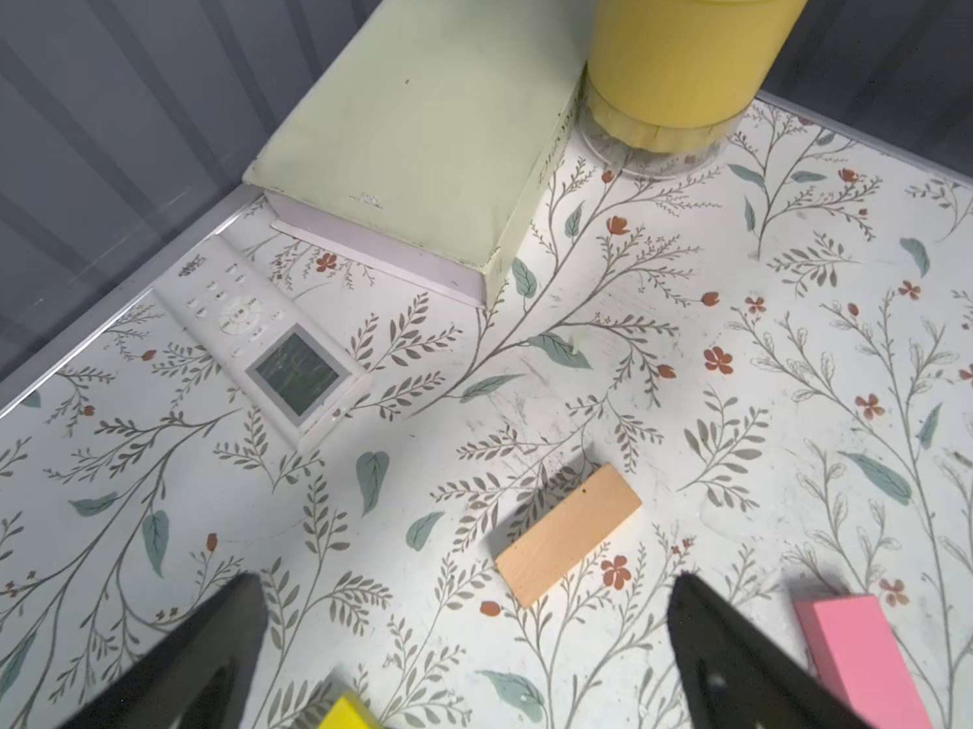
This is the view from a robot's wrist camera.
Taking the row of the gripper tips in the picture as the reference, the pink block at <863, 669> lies below it.
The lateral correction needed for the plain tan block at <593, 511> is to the right.
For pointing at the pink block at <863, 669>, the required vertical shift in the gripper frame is down.
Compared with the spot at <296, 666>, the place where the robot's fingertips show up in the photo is higher.
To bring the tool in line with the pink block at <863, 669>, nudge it right.
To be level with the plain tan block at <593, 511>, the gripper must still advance 0.098 m.
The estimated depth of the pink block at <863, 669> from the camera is 0.186 m.
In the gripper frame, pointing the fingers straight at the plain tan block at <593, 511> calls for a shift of 0.064 m right and 0.080 m down.
